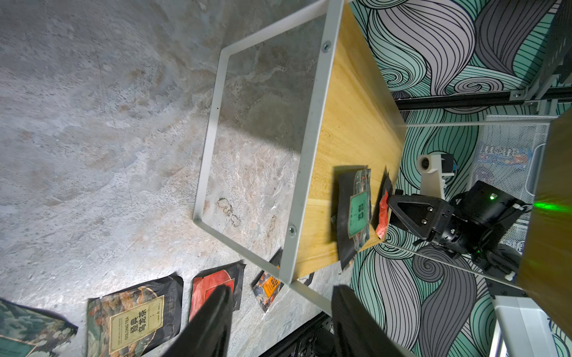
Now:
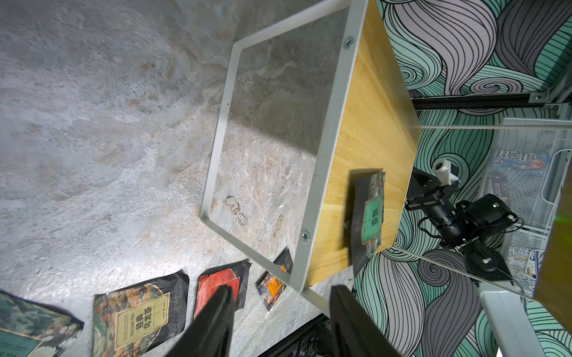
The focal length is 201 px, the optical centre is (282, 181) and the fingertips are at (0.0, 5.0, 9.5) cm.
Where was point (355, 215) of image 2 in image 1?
[340, 210]
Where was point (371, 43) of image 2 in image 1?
[348, 46]
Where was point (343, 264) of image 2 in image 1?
[332, 258]
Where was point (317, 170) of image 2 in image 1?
[301, 167]
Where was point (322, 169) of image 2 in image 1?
[305, 166]
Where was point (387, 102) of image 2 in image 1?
[369, 102]
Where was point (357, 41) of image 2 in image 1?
[334, 45]
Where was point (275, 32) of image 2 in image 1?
[261, 38]
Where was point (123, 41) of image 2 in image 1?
[112, 50]
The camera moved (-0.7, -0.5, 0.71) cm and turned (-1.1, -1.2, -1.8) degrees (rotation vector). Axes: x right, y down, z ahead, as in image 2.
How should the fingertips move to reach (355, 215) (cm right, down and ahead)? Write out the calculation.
Match in image 1: (340, 210)
Lens distortion: small
Without the rotation = (340, 210) rotated by (1.1, 1.2, 1.8) degrees = (344, 208)
Disparity in x = 344 - 355 = -11 px
Pixels from centre = 344 - 282 = 62 px
Depth = (focal length * move right - pixels from centre * move ahead) / disparity = (201 * (-0.7) - 62 * 0.71) / (-11) = (-140.7 - 44.02) / (-11) = -184.72 / (-11) = 16.8 cm
Right of the camera = (x - centre x) * depth / focal length = (355 - 282) * 16.8 / 201 = 6.1 cm
Down from the camera = (y - centre y) * depth / focal length = (215 - 181) * 16.8 / 201 = 2.8 cm
Offset = (right, down, depth) - fingertips = (6.1, 2.8, 16.8) - (0.0, 5.0, 9.5) = (6.1, -2.2, 7.3) cm
Would closing now pinch that exact spot? no
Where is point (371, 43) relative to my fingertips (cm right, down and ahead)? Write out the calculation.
Match in image 1: (348, 46)
Lens distortion: small
Without the rotation = (348, 46) rotated by (1.1, 1.2, 1.8) degrees = (358, 42)
Disparity in x = 358 - 371 = -13 px
Pixels from centre = 358 - 282 = 76 px
Depth = (focal length * move right - pixels from centre * move ahead) / disparity = (201 * (-0.7) - 76 * 0.71) / (-13) = (-140.7 - 53.96) / (-13) = -194.66 / (-13) = 15.0 cm
Right of the camera ~ 6.7 cm
Down from the camera ~ -9.8 cm
Offset = (right, down, depth) - fingertips = (6.7, -9.8, 15.0) - (0.0, 5.0, 9.5) = (6.7, -14.8, 5.5) cm
Would closing now pinch that exact spot? no
